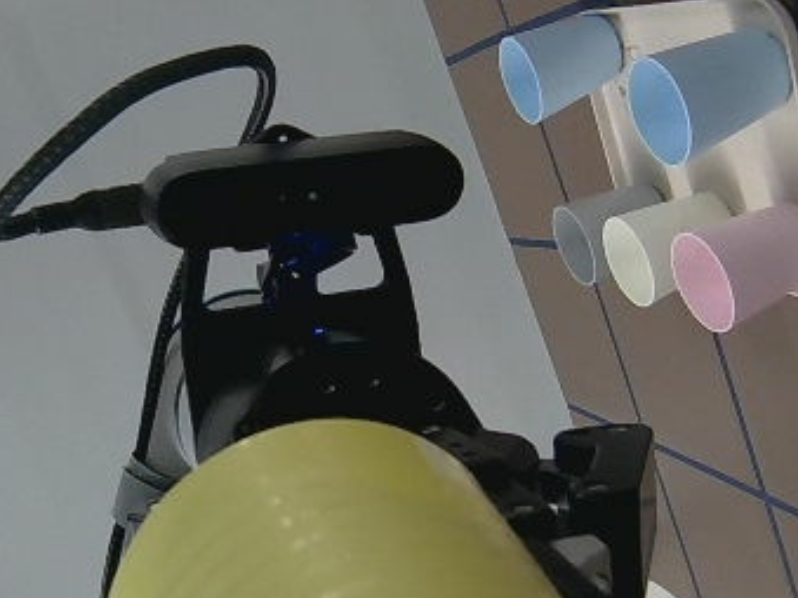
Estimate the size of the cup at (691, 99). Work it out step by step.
True size ~ 10.3 cm
Edge pixels: (634, 121), (786, 64)
Size in the image = sqrt((786 - 634)**2 + (121 - 64)**2) = 162 px
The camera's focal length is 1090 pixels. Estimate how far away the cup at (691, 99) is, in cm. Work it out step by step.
Distance = focal length * true size / size in the image = 1090 * 10.3 / 162 = 69.3 cm
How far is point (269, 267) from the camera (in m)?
0.300
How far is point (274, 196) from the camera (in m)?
0.291
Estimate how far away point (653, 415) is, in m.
1.222
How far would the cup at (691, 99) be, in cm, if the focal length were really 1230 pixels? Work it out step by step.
Distance = focal length * true size / size in the image = 1230 * 10.3 / 162 = 78.2 cm
